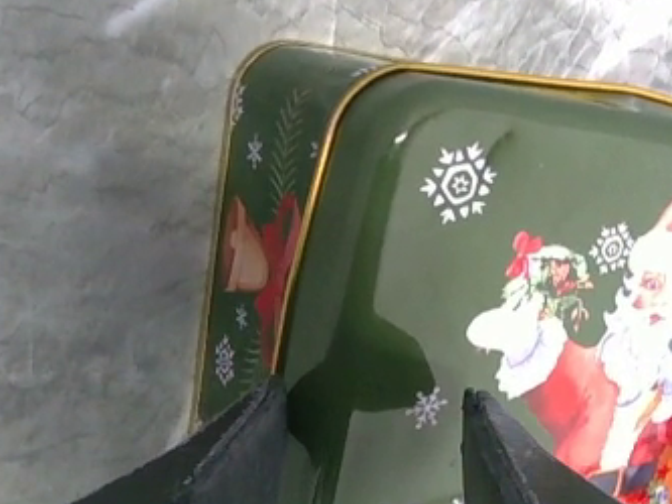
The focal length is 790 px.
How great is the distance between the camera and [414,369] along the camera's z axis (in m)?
0.146

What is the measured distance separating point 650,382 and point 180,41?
0.431ft

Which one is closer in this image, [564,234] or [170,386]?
[564,234]

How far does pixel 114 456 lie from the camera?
193 millimetres

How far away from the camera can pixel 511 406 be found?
0.531ft

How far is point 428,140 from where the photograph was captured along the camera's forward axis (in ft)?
0.436

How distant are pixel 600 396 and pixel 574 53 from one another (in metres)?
0.105

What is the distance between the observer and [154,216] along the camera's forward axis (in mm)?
179

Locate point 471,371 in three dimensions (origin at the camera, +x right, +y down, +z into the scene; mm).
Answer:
(27, 24, 152)

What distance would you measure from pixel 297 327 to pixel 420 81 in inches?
1.98

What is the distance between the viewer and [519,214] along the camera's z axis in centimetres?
14.6

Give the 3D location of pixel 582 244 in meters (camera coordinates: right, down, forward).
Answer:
(0.049, -0.001, 0.156)

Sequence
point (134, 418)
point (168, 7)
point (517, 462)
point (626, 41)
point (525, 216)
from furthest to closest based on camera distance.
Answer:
point (626, 41) → point (134, 418) → point (168, 7) → point (525, 216) → point (517, 462)

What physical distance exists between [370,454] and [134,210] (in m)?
0.074

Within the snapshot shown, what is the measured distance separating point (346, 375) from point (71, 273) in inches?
2.71

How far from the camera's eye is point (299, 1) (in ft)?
0.592

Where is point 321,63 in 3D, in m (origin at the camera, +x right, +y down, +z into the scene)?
(-0.002, -0.036, 0.158)

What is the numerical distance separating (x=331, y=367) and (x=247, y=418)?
0.024 metres

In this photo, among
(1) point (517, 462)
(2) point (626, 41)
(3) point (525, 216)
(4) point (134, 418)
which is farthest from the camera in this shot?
(2) point (626, 41)

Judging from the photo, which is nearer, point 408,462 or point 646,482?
point 408,462

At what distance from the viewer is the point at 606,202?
155 mm

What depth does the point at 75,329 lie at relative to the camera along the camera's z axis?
0.178 meters

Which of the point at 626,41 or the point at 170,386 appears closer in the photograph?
the point at 170,386
